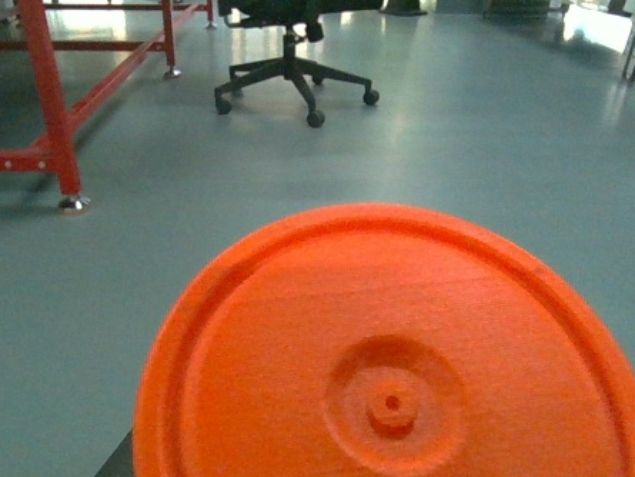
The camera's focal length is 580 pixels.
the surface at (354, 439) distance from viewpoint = 64mm.
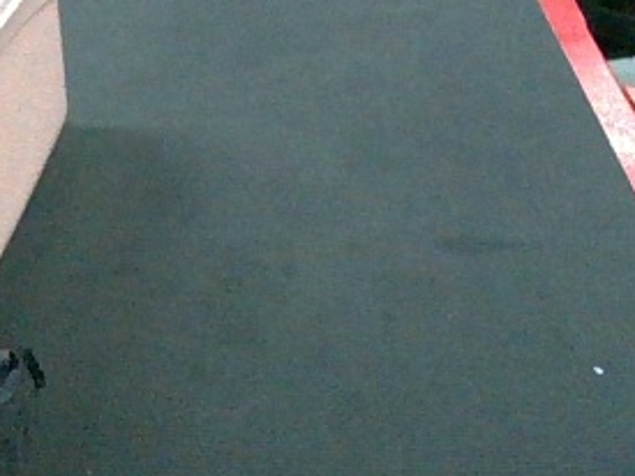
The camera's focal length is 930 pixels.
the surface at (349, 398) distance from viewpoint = 397mm.
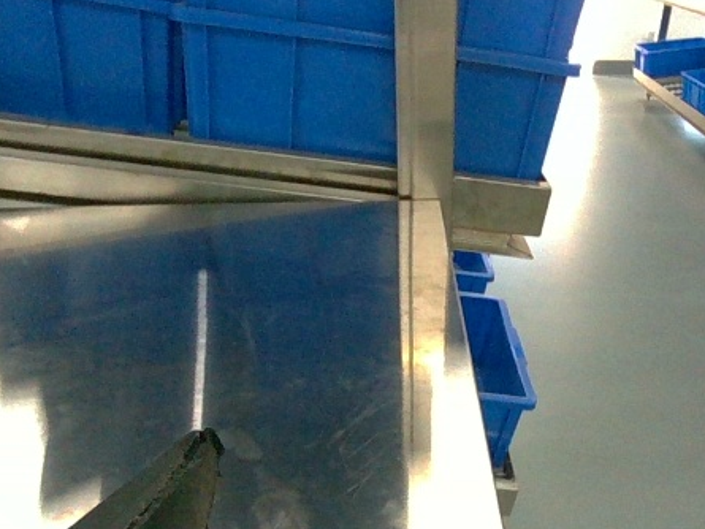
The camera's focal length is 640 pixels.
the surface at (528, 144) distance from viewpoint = 795mm.
